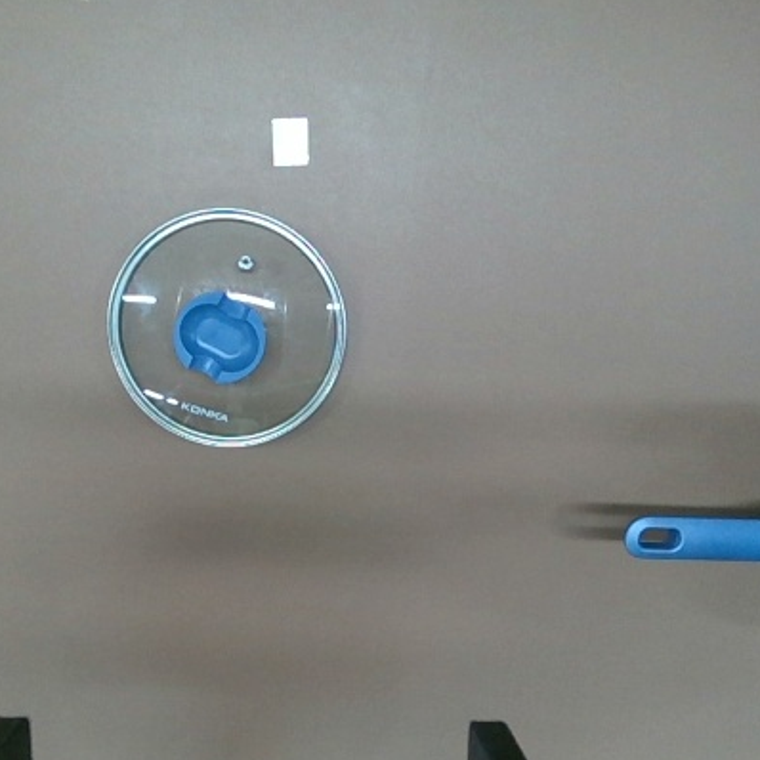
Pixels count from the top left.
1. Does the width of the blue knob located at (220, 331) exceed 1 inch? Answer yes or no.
yes
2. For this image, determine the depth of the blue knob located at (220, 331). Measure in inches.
around 20.0 inches
